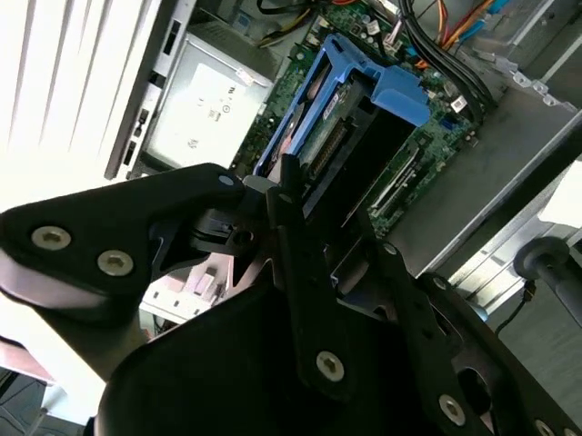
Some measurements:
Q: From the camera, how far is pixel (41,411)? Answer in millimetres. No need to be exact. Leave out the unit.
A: 2123
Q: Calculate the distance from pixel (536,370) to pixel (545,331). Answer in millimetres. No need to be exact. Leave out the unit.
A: 315
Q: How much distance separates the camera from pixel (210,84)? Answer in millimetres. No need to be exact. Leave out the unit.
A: 307
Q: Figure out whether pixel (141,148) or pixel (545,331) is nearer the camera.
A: pixel (141,148)
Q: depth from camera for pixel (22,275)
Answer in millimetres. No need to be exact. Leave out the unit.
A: 62
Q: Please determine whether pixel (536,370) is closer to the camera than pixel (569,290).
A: No.
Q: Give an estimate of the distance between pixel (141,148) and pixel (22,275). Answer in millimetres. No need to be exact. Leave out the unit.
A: 295
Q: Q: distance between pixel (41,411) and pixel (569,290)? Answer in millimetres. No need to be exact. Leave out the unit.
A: 2696
